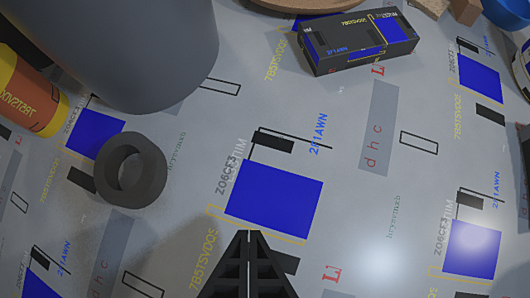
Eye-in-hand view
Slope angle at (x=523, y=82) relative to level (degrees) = 89
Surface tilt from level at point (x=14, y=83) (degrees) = 90
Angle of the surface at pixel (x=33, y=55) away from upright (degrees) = 16
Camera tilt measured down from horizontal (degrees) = 71
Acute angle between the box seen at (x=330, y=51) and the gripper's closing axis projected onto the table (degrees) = 18
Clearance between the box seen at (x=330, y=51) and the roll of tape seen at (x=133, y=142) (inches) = 4.9
